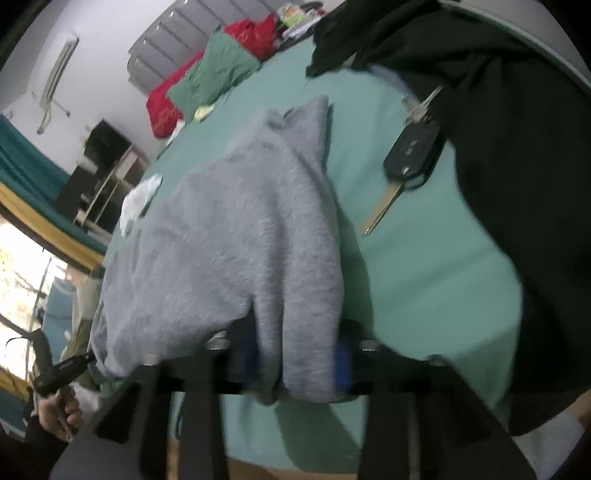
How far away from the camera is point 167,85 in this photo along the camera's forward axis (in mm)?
1099

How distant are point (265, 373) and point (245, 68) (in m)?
1.141

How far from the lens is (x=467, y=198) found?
0.107 metres

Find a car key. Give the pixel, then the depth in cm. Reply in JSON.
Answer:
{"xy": [410, 155], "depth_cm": 13.2}

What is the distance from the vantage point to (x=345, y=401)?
0.098 m

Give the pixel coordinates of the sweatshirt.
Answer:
(229, 236)

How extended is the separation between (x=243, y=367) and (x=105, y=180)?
203.2 cm

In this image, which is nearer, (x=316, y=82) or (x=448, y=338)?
(x=448, y=338)

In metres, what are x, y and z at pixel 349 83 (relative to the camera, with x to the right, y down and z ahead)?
(0.081, -0.237, 0.264)

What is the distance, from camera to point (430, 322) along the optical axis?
0.094 meters

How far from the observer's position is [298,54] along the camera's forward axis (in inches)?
22.85

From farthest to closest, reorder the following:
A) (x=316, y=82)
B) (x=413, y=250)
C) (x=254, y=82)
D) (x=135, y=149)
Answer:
1. (x=135, y=149)
2. (x=254, y=82)
3. (x=316, y=82)
4. (x=413, y=250)

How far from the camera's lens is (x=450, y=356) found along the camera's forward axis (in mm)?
80

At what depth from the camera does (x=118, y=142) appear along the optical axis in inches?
54.55

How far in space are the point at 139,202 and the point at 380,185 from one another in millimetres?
677

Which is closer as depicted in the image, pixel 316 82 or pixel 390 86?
pixel 390 86

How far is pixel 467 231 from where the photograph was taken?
0.102m

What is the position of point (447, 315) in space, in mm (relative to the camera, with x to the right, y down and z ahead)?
(76, 35, 90)

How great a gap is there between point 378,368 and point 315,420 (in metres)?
0.066

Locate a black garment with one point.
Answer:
(517, 184)
